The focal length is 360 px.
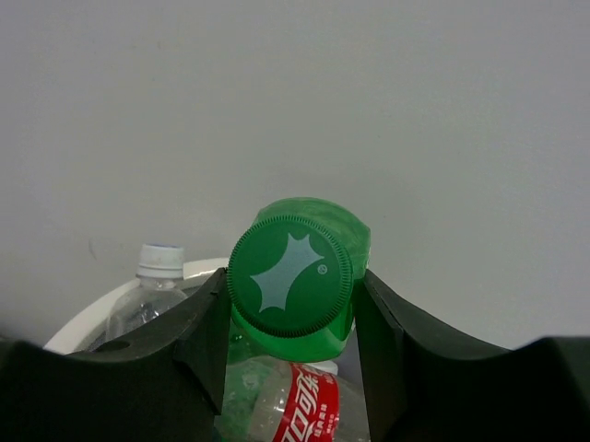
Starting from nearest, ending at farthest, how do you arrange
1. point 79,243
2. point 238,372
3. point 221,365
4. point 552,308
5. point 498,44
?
point 221,365 < point 238,372 < point 498,44 < point 552,308 < point 79,243

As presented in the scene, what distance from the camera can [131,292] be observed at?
27.4 cm

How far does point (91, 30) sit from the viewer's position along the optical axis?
342 mm

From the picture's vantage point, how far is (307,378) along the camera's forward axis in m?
0.21

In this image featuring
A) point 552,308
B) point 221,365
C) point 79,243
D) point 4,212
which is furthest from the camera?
point 4,212

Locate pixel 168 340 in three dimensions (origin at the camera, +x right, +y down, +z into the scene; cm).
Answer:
(-2.9, 2.5, 7.8)

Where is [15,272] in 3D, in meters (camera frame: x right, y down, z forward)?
(-0.418, 0.068, 0.523)

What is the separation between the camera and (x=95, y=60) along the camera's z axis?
1.153ft

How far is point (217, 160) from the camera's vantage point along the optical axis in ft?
1.10

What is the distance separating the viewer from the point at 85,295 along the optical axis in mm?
474

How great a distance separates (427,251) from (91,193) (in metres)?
0.37

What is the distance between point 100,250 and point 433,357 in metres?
0.46

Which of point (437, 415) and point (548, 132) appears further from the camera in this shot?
point (548, 132)

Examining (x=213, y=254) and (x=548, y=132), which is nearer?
(x=548, y=132)

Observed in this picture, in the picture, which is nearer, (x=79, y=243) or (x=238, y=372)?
(x=238, y=372)

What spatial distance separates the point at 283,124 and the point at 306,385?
200 mm

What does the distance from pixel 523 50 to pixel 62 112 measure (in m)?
0.43

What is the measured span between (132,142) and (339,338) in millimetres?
319

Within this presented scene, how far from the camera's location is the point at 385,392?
9.3cm

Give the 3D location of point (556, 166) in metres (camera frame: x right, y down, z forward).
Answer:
(0.170, -0.040, 0.240)

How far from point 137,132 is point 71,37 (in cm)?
11.2

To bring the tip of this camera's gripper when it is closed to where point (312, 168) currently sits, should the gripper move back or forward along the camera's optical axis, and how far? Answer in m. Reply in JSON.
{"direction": "forward", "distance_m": 0.155}

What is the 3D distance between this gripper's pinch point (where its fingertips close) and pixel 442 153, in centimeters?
17.2

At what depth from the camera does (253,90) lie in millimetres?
301

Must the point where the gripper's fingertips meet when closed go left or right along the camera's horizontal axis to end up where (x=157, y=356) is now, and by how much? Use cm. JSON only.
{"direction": "left", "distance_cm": 2.4}

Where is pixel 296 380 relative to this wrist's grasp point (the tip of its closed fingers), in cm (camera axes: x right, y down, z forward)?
(0.0, 6.6, 5.5)

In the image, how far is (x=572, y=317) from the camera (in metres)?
0.27
